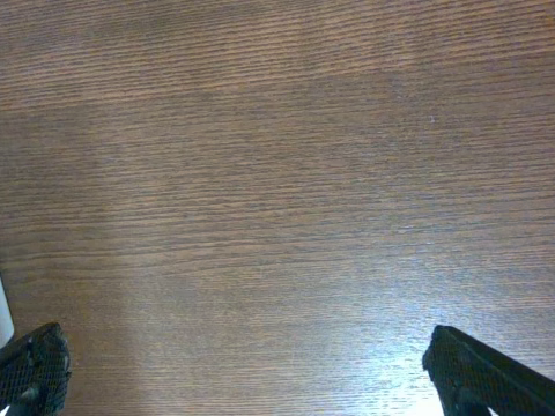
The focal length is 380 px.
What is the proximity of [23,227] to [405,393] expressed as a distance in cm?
25.6

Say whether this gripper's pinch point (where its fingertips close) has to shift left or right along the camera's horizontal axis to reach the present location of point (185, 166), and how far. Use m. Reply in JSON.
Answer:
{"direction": "left", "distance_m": 0.045}

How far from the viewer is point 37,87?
8.15 inches

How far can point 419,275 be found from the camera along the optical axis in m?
0.224

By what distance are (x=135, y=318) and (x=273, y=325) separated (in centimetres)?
8.6

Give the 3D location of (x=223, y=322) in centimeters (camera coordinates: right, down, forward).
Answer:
(-3.3, 7.0, 22.8)

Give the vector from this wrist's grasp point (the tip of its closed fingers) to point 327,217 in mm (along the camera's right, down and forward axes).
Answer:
(37, -29, 124)

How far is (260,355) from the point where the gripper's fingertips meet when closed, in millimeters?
147

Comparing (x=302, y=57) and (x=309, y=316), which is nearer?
(x=302, y=57)

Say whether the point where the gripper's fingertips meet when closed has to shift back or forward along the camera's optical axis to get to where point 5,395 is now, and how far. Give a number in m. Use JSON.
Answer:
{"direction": "back", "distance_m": 0.027}

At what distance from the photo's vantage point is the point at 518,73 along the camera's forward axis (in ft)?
0.685

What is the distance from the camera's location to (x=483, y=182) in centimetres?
21.7

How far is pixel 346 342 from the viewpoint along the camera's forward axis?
230 millimetres

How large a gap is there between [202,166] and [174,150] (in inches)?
0.76

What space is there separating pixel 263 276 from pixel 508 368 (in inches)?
6.27

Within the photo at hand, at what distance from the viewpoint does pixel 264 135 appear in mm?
212

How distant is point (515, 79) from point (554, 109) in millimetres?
27

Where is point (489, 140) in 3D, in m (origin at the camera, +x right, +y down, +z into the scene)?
(0.115, -0.037, 0.214)

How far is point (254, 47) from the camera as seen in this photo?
20.5 cm

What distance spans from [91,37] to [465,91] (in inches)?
8.23

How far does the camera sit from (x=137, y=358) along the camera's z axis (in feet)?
0.757

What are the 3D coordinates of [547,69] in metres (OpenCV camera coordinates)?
(0.142, -0.073, 0.209)

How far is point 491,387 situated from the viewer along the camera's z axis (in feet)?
0.246

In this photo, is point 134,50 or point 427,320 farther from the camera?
point 427,320
